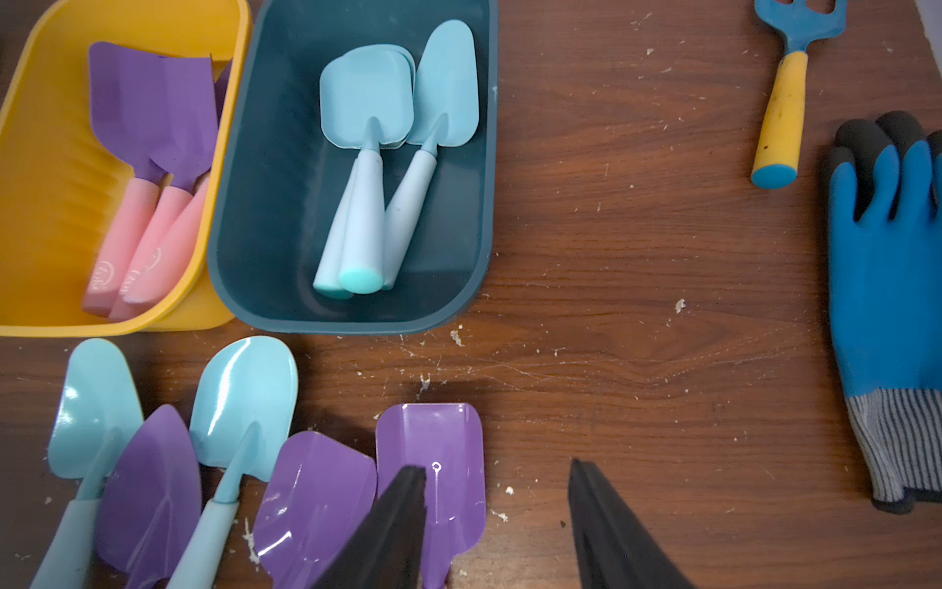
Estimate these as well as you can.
1. A hand reaching in from which edge of the photo is more likely to knock the yellow handle, right or left?
A) right
B) left
A
2. If the wrist turned the camera toward the yellow handle, would it be turning left or right?
A) left
B) right
B
3. If a tool sits on the left side of the purple blade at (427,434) in the camera's view and pushes it sideways, will the purple blade move away from the gripper?
A) no
B) yes
A
4. Select false or true: in the wrist camera view, the gripper is to the right of the purple blade.
A) true
B) false
A
5. If the photo were rotated a quarter turn clockwise, would the teal bin at (286,173) end up nearer the top or bottom?
A) top
B) bottom
A
